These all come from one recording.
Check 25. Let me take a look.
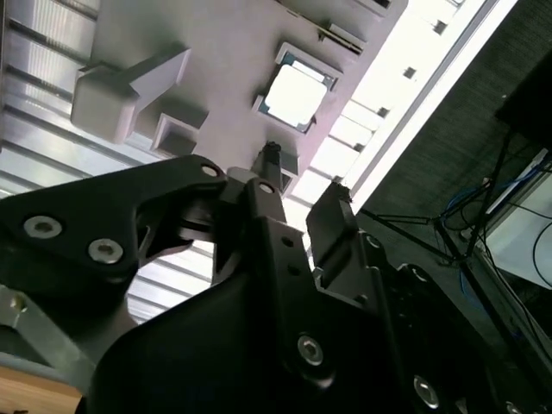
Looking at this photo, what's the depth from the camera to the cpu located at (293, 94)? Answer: Looks like 289mm.
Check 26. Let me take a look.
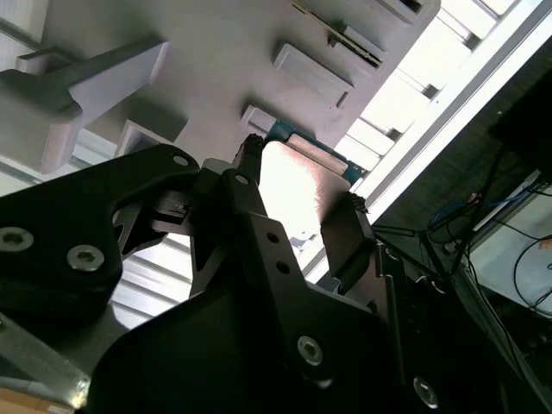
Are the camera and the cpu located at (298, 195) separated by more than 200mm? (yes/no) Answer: No
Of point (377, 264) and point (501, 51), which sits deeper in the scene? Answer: I'd go with point (501, 51).
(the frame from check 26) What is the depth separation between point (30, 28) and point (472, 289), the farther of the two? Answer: It's 827mm farther away.
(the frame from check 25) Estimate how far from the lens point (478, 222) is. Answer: The camera is 1068mm from point (478, 222).
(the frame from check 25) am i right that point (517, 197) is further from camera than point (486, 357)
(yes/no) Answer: Yes
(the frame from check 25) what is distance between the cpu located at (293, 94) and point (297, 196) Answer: 117mm or so.
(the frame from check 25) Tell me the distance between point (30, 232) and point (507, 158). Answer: It's about 1453mm.
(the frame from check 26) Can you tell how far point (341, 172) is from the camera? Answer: That's 144mm.
